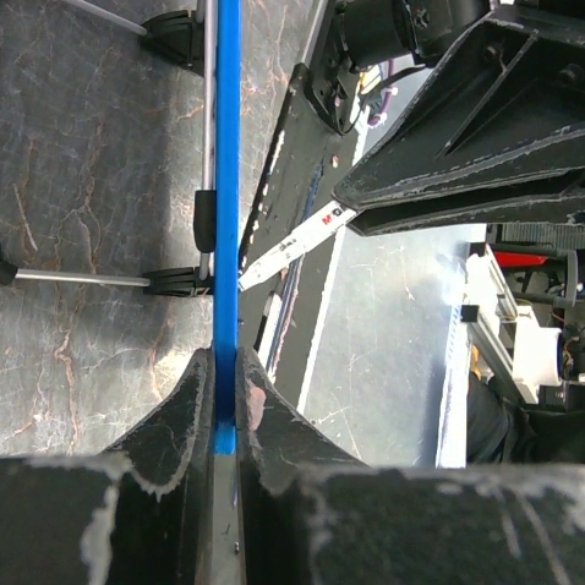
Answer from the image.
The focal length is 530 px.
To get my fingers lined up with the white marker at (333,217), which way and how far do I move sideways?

Best guess: 4.0 centimetres right.

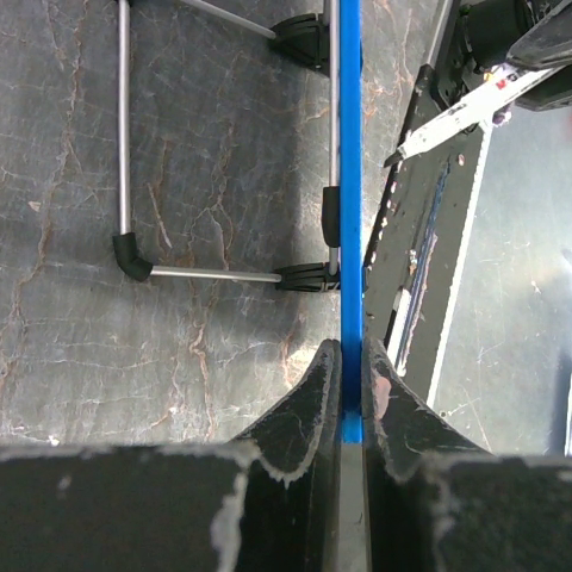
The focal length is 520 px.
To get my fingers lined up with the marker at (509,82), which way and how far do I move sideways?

Best guess: 5.3 centimetres right.

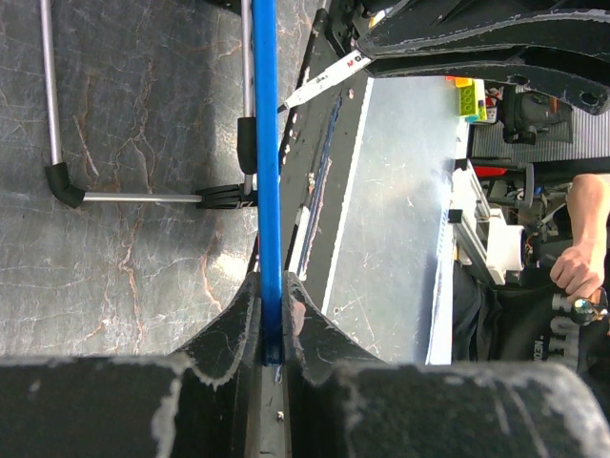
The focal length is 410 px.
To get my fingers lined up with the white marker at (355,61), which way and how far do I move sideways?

Best guess: 4.6 centimetres right.

